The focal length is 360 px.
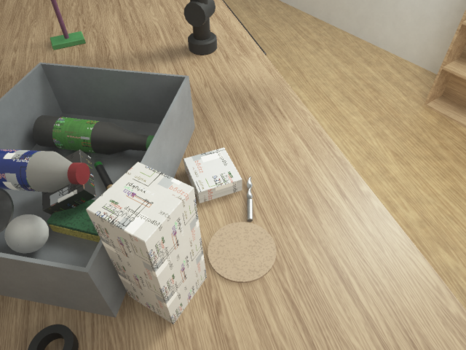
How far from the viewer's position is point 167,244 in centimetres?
37.2

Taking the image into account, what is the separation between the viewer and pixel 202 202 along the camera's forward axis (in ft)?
2.00

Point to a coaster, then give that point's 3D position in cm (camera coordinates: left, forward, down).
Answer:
(242,252), at (-1.3, 53.8, 11.5)

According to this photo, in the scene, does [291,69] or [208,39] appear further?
[291,69]

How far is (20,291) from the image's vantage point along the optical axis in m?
0.48

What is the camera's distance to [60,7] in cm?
118.7

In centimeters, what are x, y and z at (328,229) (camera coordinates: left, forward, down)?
(-14.9, 56.9, 8.5)

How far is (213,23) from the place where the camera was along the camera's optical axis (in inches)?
42.68

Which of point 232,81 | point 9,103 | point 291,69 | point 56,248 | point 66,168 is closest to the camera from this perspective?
point 66,168

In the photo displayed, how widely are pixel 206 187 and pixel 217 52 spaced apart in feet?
1.66

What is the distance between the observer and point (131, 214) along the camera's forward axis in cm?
35.3

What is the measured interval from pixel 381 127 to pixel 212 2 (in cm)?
156.2

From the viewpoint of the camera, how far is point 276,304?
0.49 metres

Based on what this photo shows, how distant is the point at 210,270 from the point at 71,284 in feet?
0.61

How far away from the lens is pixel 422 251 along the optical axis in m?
1.57

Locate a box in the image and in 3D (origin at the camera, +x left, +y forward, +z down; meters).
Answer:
[212,175], at (0.034, 0.613, 0.001)

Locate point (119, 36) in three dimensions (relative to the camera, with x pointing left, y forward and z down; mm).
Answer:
(324, 1039, -397)

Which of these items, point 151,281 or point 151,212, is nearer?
point 151,212

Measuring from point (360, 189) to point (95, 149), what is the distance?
0.48m
